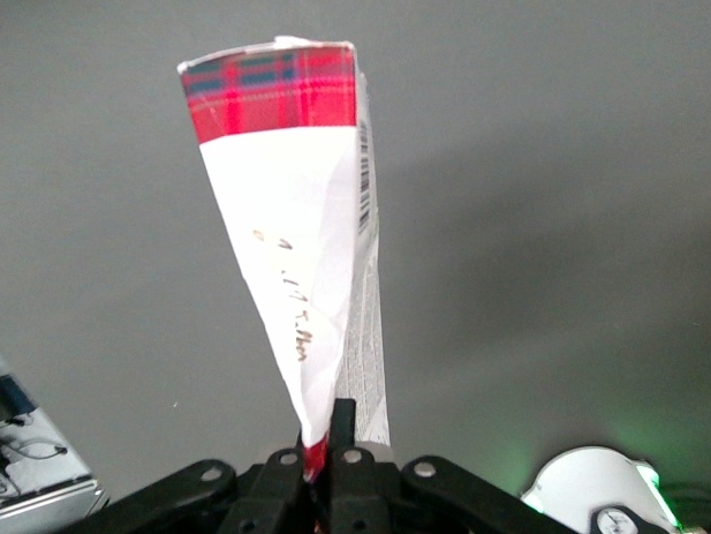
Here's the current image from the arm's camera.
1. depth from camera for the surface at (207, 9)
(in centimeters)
About 45.8 cm
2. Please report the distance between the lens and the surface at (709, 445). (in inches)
About 23.9 in
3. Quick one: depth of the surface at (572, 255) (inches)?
About 20.7 in
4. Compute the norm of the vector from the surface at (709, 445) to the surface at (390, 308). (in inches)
About 19.3 in
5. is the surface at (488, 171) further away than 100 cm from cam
No
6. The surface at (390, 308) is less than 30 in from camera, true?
Yes
